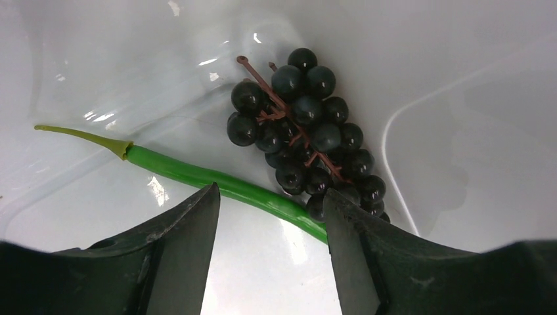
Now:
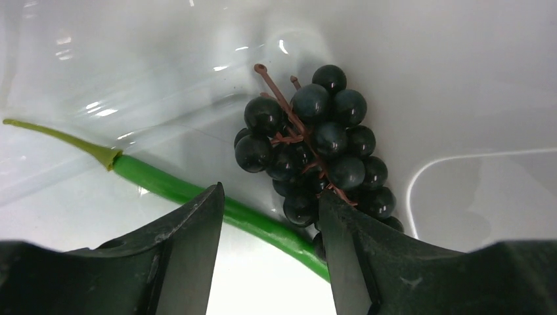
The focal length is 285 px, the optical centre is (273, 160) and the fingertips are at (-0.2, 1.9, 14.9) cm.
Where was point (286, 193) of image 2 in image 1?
[277, 164]
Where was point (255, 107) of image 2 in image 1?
[239, 90]
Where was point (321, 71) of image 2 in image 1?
[294, 54]
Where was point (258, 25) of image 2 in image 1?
[234, 23]
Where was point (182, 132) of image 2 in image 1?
[181, 122]
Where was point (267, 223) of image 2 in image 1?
[264, 195]
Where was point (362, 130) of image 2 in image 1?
[335, 100]
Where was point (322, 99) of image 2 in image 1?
[295, 76]
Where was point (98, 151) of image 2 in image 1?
[113, 145]
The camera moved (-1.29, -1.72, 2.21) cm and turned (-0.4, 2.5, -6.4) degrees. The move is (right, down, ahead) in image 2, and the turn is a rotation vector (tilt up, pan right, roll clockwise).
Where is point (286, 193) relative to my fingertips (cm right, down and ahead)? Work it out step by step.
In image 1: (277, 164)
Lens distortion: small
With the camera's turn undone = (277, 164) rotated by (0.4, -2.5, 6.4) degrees = (264, 162)
Disparity in y = 162 − 193 = -31 px
Pixels from centre = 162 − 160 = 2 px
Depth = (focal length × move down − pixels from centre × move ahead) / disparity = (285 × (-1.72) − 2 × 2.21) / (-31) = (-490.2 − 4.42) / (-31) = -494.62 / (-31) = 16.0 cm
Right of the camera = (x − centre x) × depth / focal length = (286 − 273) × 16.0 / 285 = 0.7 cm
Down from the camera = (y − centre y) × depth / focal length = (193 − 160) × 16.0 / 285 = 1.9 cm
From the fingertips = (right, down, depth) − fingertips = (0.7, 1.9, 16.0) − (-0.2, 1.9, 14.9) = (0.9, 0.0, 1.1) cm
Between the fingers? maybe
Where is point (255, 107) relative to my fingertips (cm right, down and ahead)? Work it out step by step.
In image 1: (239, 90)
Lens distortion: small
With the camera's turn undone = (239, 90) rotated by (0.4, -2.5, 6.4) degrees = (234, 83)
Disparity in y = 83 − 107 = -24 px
Pixels from centre = 83 − 160 = -77 px
Depth = (focal length × move down − pixels from centre × move ahead) / disparity = (285 × (-1.72) − (-77) × 2.21) / (-24) = (-490.2 − (-170.17)) / (-24) = -320.03 / (-24) = 13.3 cm
Right of the camera = (x − centre x) × depth / focal length = (255 − 273) × 13.3 / 285 = -0.8 cm
Down from the camera = (y − centre y) × depth / focal length = (107 − 160) × 13.3 / 285 = -2.5 cm
From the fingertips = (right, down, depth) − fingertips = (-0.8, -2.5, 13.3) − (-0.2, 1.9, 14.9) = (-0.6, -4.4, -1.6) cm
Between the fingers? no
